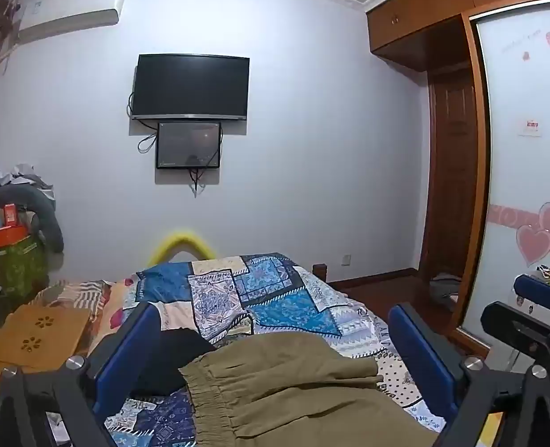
Q1. which one is more distant pixel [127, 148] or pixel [379, 231]
(1) pixel [127, 148]
(2) pixel [379, 231]
A1. (2)

Q2. which one is more distant pixel [356, 130] or pixel [79, 330]
(1) pixel [356, 130]
(2) pixel [79, 330]
A2. (1)

Q3. which one is more distant pixel [337, 122] or pixel [246, 324]
(1) pixel [337, 122]
(2) pixel [246, 324]
A3. (1)

Q4. What's the z-distance of pixel [297, 21] from the camera?
(1) 2.68 meters
(2) 1.69 meters
(3) 1.07 meters
A4. (2)

